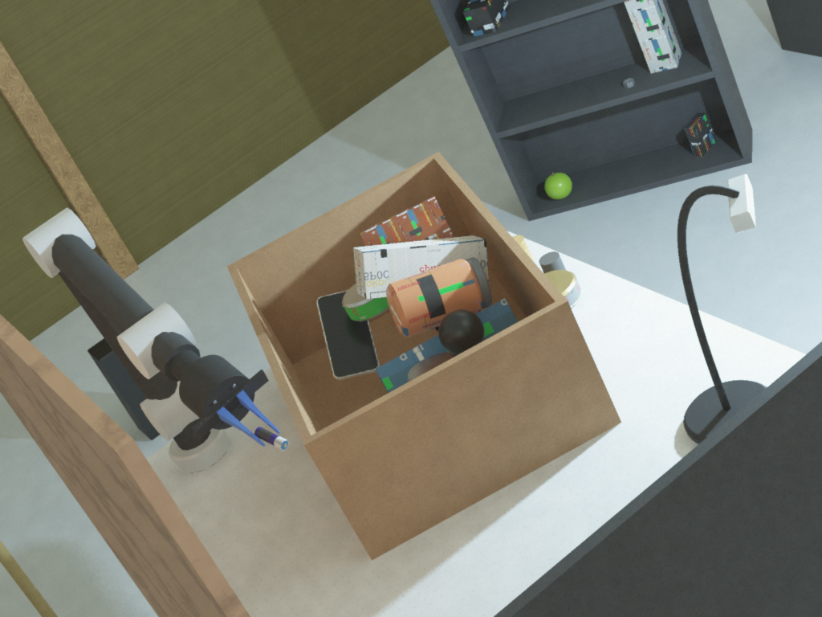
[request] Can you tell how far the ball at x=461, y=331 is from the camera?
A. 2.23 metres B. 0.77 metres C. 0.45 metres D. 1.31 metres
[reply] A.
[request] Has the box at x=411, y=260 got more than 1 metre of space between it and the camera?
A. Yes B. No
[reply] A.
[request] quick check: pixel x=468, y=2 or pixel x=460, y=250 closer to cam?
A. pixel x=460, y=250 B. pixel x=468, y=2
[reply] A.
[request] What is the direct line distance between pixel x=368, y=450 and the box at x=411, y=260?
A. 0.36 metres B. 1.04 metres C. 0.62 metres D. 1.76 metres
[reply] A.
